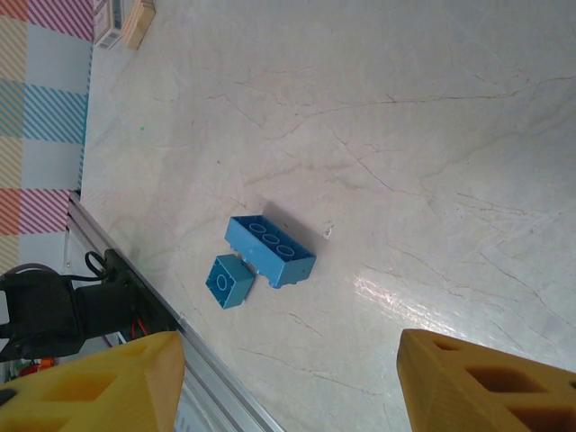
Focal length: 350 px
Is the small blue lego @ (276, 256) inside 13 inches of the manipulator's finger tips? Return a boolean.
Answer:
True
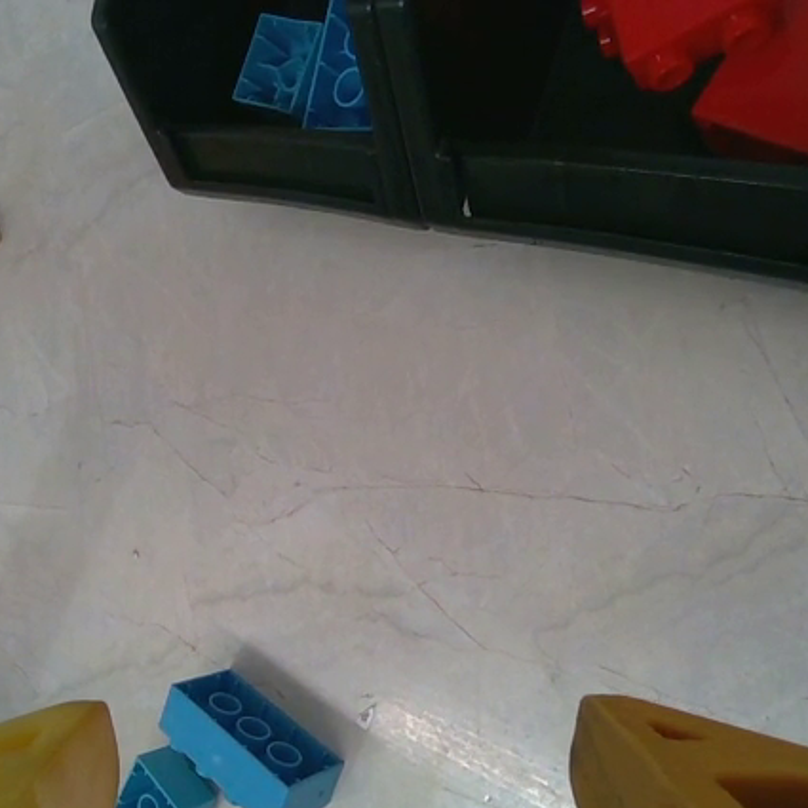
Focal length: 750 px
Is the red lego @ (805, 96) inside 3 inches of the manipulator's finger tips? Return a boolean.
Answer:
False
